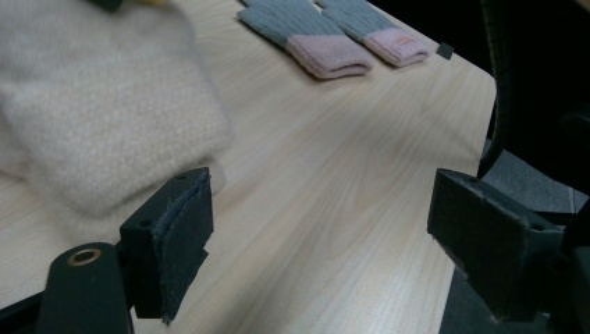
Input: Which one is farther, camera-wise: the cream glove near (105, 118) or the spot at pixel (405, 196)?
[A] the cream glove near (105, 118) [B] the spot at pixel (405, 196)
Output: [B] the spot at pixel (405, 196)
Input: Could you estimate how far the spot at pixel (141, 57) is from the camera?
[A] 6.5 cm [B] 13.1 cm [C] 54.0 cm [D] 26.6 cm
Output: [B] 13.1 cm
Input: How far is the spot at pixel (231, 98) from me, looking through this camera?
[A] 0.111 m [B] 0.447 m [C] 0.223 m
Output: [C] 0.223 m
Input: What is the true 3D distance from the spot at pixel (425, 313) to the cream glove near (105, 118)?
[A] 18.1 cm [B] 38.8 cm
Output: [A] 18.1 cm
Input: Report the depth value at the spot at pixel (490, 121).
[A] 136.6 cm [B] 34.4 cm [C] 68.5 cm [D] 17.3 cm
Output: [B] 34.4 cm
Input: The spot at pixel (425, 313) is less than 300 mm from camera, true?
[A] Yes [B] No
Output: [A] Yes
